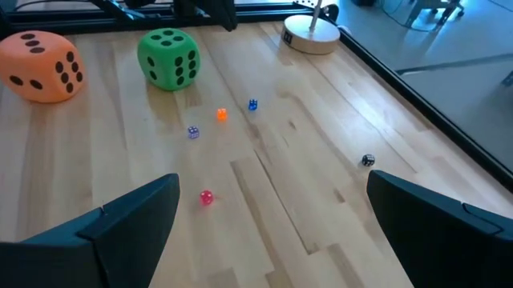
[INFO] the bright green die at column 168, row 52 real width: 10.1 cm
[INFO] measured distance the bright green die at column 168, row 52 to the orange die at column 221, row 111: 12.4 cm
